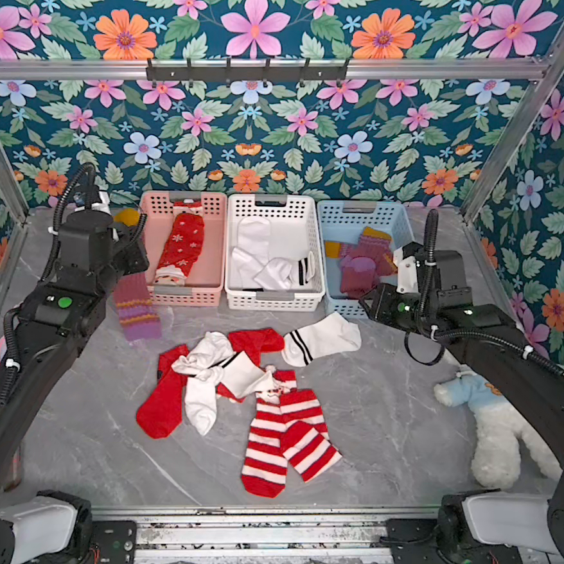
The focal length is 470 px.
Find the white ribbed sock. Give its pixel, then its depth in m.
(212, 363), 0.921 m
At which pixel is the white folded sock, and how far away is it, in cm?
(334, 334), 99.1 cm
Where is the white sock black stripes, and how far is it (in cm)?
(306, 266), 107.7 cm
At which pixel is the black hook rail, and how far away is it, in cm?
(266, 72), 93.2 cm
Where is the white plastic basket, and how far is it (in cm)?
(272, 262), 110.3 cm
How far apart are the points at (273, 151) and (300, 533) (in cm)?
78.7
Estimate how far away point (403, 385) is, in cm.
92.9
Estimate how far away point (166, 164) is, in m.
1.156
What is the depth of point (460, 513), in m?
0.657
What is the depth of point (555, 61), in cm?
91.9
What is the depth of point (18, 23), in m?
0.887
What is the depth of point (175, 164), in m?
1.157
